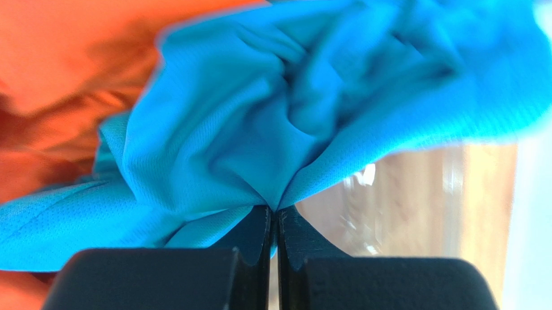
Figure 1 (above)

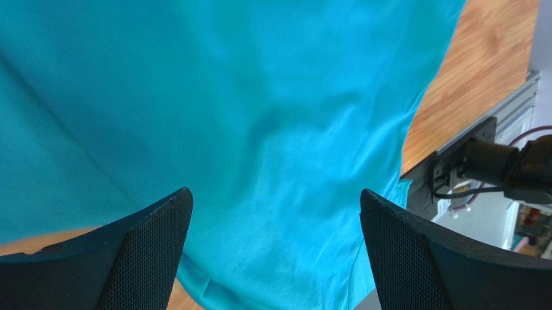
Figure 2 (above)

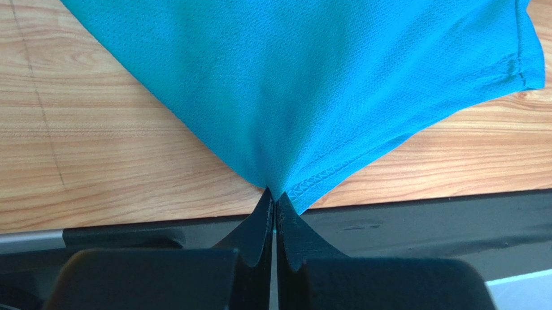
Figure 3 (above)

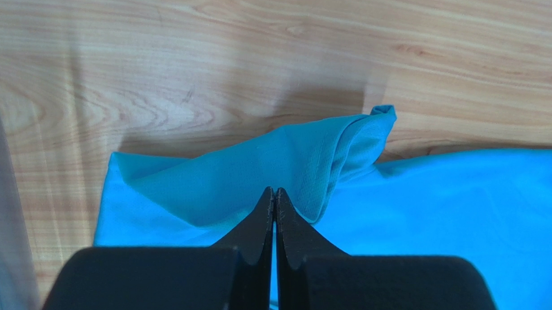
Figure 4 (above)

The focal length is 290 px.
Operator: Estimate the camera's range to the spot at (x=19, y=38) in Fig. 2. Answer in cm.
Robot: 14.0 centimeters
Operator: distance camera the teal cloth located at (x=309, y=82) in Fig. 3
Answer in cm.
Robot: 11.8 centimeters
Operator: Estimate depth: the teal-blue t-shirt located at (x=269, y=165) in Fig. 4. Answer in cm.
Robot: 18.6 centimeters
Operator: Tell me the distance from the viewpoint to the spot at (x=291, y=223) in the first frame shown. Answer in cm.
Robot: 9.6 centimeters
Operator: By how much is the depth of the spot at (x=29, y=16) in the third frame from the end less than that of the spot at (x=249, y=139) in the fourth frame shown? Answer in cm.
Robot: 6.1 centimeters
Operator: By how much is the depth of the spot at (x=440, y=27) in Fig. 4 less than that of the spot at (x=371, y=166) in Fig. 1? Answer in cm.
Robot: 14.0 centimeters
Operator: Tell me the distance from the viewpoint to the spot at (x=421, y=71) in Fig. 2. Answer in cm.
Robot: 34.2 centimeters
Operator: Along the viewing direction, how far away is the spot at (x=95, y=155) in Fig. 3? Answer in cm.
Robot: 11.8 centimeters
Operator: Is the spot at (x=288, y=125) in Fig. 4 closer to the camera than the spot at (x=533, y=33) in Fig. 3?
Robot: no
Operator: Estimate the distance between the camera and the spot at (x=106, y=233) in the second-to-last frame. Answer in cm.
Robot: 14.1 centimeters
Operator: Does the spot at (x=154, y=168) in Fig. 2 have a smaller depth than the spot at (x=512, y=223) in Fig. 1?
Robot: yes
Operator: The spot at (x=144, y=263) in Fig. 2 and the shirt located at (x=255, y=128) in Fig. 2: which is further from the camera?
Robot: the shirt located at (x=255, y=128) in Fig. 2
